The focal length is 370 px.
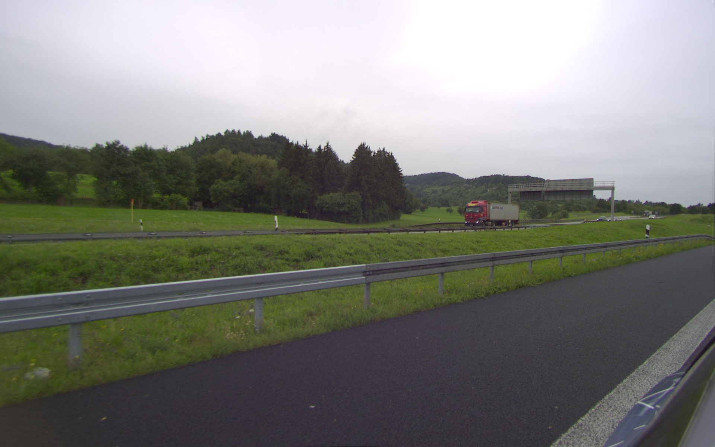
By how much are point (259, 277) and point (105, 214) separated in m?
42.2

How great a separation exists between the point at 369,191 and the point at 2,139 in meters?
56.4

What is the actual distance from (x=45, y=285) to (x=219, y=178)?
75007 millimetres

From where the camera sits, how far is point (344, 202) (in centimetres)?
7368

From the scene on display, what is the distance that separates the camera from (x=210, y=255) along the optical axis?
28.2ft

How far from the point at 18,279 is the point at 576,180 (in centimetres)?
8609

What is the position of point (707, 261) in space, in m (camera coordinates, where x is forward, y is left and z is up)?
(14.07, -13.50, -1.55)

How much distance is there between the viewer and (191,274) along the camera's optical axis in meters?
7.77

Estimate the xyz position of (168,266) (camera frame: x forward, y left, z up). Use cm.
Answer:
(775, 386, -96)

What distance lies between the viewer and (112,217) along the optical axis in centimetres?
4054

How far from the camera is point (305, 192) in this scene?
75.9 meters

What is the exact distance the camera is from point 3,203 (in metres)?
41.6

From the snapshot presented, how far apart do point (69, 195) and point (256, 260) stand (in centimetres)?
5455

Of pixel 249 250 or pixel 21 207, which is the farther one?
pixel 21 207

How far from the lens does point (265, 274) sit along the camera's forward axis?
336 inches

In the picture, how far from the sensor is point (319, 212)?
77.1 m

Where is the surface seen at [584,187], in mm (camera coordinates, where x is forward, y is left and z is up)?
(72959, -45785, 5935)

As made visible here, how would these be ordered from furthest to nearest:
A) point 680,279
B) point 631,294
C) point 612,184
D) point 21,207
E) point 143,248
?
point 612,184 → point 21,207 → point 680,279 → point 143,248 → point 631,294

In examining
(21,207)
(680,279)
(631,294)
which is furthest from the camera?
(21,207)

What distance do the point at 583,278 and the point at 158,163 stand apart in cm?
7147

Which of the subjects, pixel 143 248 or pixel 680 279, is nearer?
pixel 143 248

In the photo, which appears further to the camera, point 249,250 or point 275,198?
point 275,198

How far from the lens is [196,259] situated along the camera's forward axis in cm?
826
